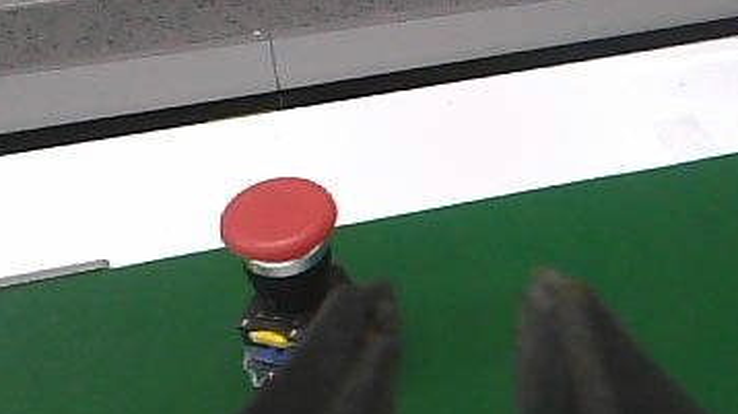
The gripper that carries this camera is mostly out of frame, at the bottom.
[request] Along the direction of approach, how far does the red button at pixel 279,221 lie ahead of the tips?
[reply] Approximately 7.3 in
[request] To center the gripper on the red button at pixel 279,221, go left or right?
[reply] Left
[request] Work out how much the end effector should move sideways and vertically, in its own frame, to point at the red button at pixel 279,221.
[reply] Left 2.0 in / down 2.6 in
